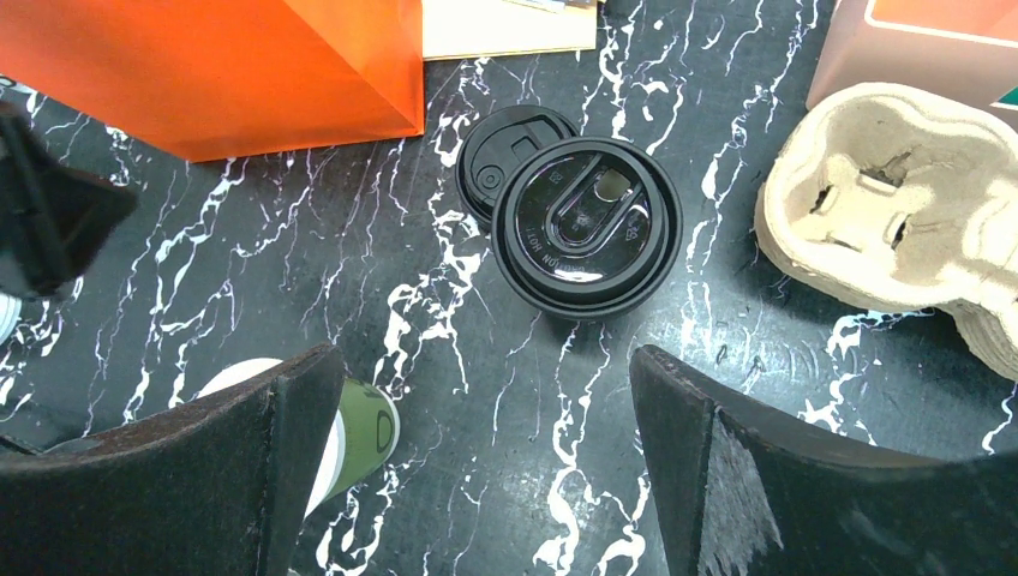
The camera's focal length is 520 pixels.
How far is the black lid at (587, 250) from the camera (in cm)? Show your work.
True span ≈ 8.1 cm
Opposite edges: (587, 138), (587, 318)
Span in pixels = 318 − 138 = 180 px
Depth = focal length × true span ÷ span in pixels = 520 × 8.1 ÷ 180 = 23.4 cm
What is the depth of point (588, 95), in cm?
37.0
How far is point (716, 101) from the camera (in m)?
0.351
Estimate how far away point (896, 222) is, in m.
0.284
